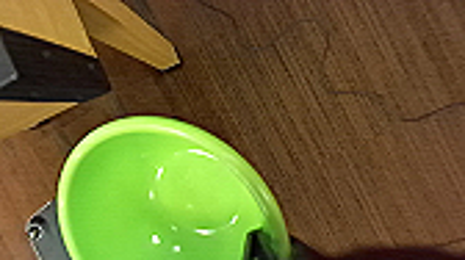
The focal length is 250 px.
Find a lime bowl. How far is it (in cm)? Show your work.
Location: (167, 197)
Edge pixels: (59, 188), (269, 188)
Size in pixels = 269 − 59 = 210 px
Real size ≈ 13.3 cm
Distance from the camera = focal length × real size / size in pixels = 250 × 13.3 / 210 = 15.8 cm
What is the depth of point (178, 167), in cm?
17.1
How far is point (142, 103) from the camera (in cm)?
101.8
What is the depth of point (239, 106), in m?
0.954
